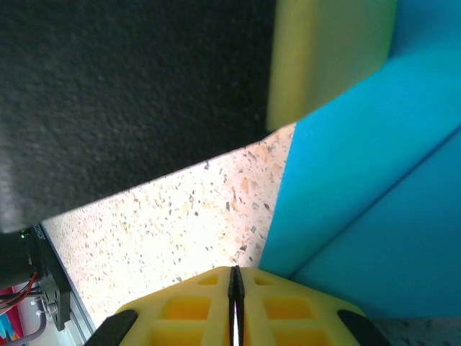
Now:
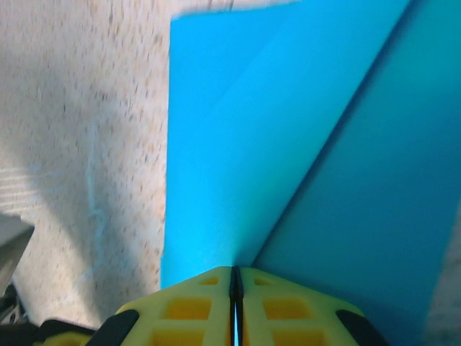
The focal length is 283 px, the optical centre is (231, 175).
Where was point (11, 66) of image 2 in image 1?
out of view
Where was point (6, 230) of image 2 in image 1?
out of view
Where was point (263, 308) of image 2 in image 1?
on the gripper
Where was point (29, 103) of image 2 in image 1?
out of view
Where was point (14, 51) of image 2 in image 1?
out of view
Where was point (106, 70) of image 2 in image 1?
out of view
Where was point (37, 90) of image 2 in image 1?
out of view
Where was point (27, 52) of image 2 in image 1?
out of view
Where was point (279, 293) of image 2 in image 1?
on the gripper
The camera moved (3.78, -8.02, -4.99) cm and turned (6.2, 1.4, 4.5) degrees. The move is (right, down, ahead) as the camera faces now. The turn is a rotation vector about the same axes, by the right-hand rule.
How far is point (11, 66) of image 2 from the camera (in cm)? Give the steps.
Same point in image 1: out of view, so can't triangulate
Estimated depth ≈ 28.1 cm
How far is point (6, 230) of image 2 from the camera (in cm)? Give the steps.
Same point in image 1: out of view, so can't triangulate
Estimated depth ≈ 11.9 cm
